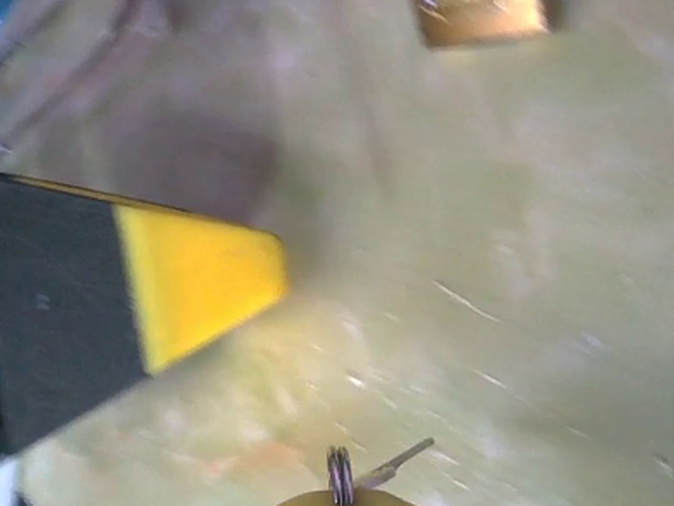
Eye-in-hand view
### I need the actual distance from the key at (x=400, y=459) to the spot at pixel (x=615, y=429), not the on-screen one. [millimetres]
Best guess: 46 millimetres.

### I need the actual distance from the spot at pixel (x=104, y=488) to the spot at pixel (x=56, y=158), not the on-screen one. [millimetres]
Best guess: 135 millimetres.

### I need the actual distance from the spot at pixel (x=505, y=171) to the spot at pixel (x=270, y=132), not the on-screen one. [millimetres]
Best guess: 76 millimetres.

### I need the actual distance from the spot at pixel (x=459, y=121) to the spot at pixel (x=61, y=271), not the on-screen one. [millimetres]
Best guess: 92 millimetres.

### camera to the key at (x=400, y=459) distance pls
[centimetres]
The depth is 14.2 centimetres.

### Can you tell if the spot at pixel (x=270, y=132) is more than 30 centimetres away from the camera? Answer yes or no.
No.

